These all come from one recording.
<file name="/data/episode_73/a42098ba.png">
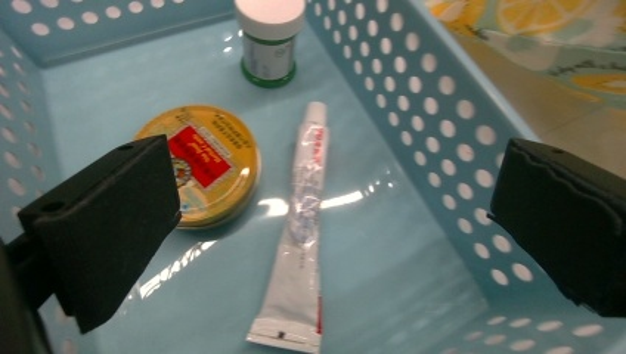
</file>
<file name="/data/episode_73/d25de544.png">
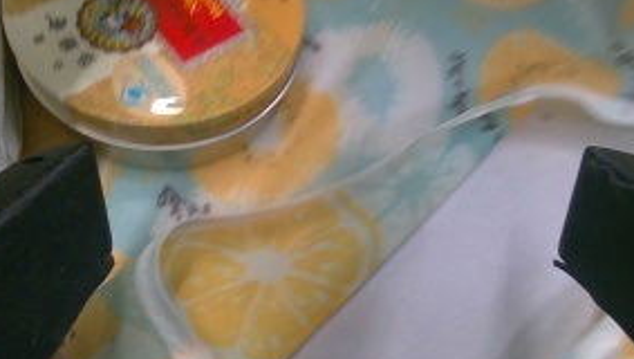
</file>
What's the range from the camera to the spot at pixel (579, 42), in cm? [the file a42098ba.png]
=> 17.8 cm
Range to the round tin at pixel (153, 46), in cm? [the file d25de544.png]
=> 11.3 cm
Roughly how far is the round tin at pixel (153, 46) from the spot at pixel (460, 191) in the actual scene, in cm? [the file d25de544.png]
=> 8.8 cm
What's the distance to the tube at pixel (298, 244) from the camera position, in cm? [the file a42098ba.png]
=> 16.4 cm
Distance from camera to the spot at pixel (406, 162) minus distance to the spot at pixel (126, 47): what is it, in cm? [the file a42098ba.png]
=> -3.0 cm
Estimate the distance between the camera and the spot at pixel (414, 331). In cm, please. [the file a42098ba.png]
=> 16.7 cm
